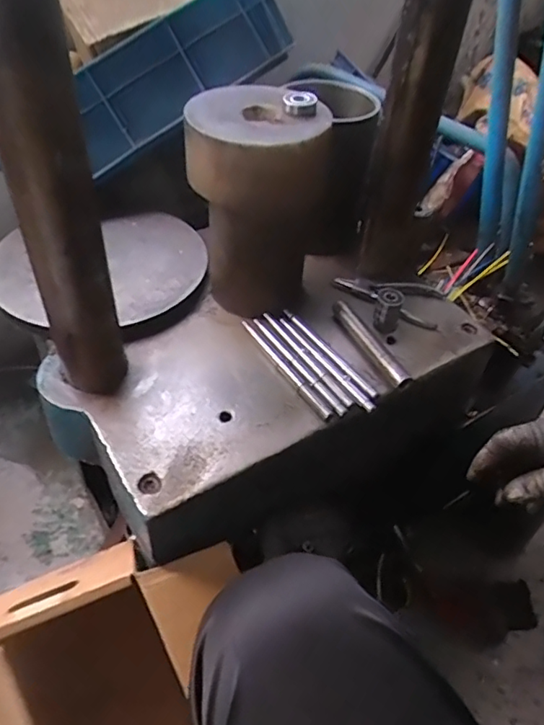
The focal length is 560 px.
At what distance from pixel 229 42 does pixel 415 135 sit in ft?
1.028

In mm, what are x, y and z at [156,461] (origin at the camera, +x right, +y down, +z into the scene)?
(-108, 92, 519)

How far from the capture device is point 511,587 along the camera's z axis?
2.958 ft

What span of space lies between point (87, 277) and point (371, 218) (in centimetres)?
37.9

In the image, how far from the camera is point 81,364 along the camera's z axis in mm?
552

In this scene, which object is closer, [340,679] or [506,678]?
[340,679]

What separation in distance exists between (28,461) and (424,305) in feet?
2.473

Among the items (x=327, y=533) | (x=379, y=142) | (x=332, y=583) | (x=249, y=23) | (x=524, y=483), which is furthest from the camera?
(x=327, y=533)

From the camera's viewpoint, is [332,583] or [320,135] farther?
[320,135]

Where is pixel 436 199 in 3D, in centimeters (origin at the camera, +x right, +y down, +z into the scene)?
(27.5, -27.3, 93.0)

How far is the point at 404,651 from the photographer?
0.380m

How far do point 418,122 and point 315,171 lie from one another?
0.450 ft

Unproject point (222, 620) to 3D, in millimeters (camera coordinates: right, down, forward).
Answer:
(-35, 182, 391)

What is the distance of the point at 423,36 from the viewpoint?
54.7 cm

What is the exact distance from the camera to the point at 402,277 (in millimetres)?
730

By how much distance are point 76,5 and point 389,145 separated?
43.8 centimetres

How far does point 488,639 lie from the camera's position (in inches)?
33.00

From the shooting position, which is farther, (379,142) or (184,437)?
(379,142)

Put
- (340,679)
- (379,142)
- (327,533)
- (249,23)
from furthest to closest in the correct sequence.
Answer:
(327,533) → (249,23) → (379,142) → (340,679)

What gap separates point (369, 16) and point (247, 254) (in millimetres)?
724

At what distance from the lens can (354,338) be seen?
64.4 cm

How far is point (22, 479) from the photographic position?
0.996m

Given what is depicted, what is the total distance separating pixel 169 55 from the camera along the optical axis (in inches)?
28.88
